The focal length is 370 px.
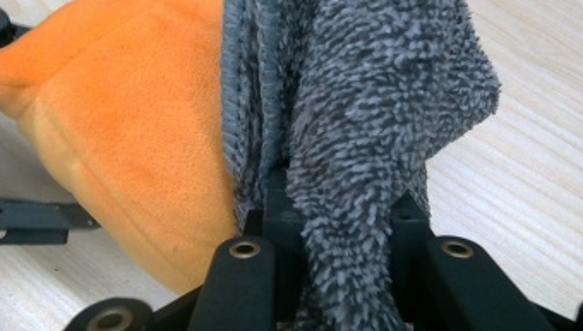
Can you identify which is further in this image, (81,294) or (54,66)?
(81,294)

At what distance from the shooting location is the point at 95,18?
0.09 metres

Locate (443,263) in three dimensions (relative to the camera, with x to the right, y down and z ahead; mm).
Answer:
(28, 18, 67)

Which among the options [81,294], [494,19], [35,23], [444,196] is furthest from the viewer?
[494,19]

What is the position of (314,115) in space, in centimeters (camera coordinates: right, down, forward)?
(0.5, -1.0, 7.9)

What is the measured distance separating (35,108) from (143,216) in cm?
4.3

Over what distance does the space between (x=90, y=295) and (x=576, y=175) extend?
0.890 ft

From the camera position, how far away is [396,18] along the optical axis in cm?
7.5

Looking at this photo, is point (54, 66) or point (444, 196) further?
point (444, 196)

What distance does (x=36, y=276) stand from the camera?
17.7 cm

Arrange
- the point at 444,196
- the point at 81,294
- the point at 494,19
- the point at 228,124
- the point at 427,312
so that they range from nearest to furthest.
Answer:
the point at 427,312 < the point at 228,124 < the point at 81,294 < the point at 444,196 < the point at 494,19

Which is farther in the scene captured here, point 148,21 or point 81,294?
point 81,294

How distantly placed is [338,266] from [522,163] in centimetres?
19.2

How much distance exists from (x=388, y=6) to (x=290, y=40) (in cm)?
2.2

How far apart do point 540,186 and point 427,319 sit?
0.19 meters

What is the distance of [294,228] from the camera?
2.98 inches

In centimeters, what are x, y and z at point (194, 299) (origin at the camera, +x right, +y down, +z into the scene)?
(-1.9, 2.6, 7.2)

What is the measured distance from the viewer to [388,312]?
0.07 meters

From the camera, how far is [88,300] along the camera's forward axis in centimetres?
17.5

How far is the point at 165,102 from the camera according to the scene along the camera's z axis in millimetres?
104

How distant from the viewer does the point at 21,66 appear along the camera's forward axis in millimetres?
96

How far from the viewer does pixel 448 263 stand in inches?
2.65

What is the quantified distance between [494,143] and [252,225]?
0.19 m
